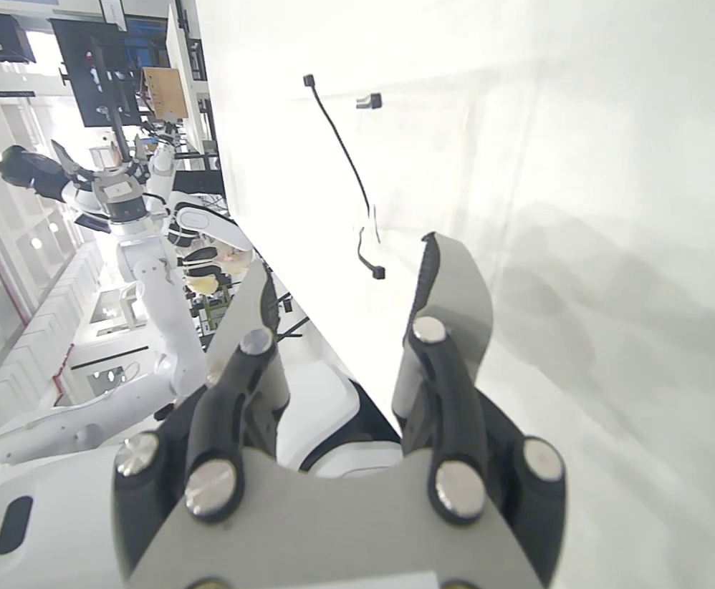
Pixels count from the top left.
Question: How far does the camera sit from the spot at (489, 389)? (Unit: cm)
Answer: around 15.4 centimetres

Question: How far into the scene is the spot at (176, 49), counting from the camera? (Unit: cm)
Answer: around 139.4 centimetres

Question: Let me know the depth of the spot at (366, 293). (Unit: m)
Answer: around 0.236 metres

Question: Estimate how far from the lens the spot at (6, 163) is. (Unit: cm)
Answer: around 132.9 centimetres

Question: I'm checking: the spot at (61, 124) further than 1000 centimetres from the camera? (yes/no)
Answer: no

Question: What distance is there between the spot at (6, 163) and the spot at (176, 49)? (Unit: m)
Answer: around 0.929 metres

